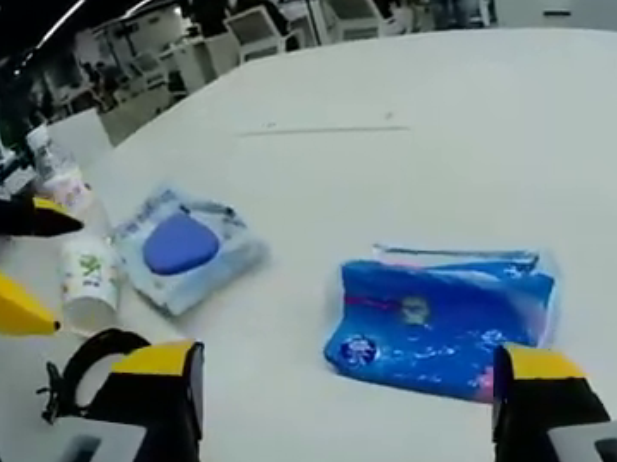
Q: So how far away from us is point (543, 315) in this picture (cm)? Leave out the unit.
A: 16.5
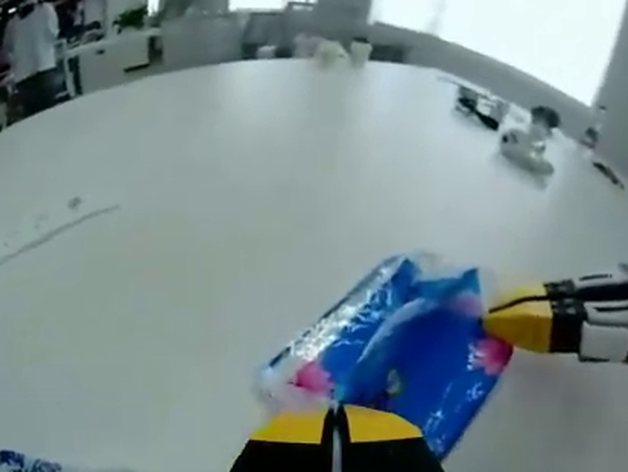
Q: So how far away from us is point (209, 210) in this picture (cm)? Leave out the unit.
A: 28.5
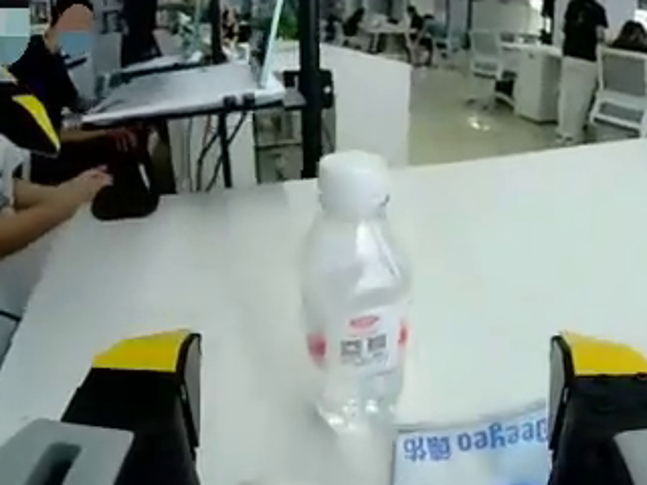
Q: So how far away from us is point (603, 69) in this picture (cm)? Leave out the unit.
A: 223.9
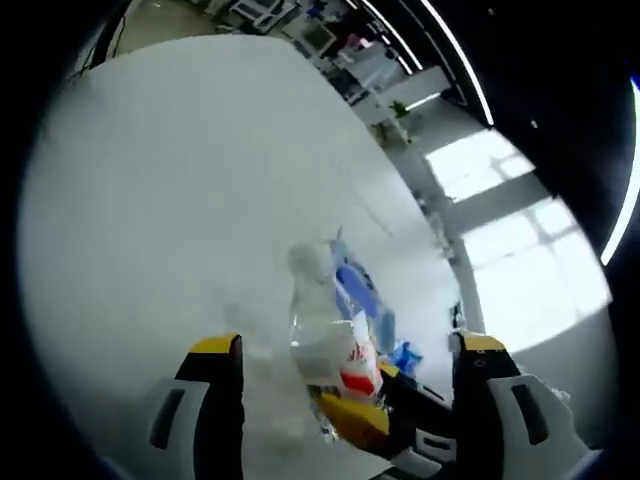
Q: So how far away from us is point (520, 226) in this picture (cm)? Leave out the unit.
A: 213.4
